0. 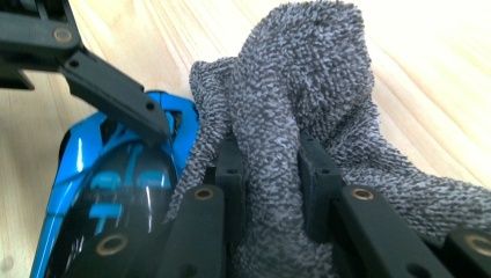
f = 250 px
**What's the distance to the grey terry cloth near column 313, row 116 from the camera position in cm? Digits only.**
8.5

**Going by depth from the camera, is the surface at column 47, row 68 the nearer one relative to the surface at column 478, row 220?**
no

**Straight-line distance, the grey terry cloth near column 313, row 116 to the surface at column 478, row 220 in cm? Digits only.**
5.2

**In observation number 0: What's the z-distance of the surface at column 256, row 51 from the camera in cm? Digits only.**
8.1

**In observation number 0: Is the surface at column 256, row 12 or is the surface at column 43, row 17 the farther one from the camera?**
surface at column 256, row 12

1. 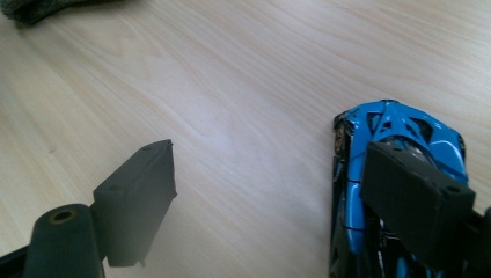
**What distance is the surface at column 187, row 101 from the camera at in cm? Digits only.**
19.5

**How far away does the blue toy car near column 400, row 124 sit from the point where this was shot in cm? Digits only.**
15.1

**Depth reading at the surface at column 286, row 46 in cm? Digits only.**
21.2

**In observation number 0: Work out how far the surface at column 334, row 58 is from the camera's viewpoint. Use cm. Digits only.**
7.9

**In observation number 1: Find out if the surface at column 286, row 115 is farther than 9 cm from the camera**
yes

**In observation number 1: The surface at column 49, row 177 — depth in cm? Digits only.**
17.5

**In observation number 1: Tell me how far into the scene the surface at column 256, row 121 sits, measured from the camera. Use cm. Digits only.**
18.4

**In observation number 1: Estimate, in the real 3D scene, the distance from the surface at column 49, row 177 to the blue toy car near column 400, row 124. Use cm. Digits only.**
23.5

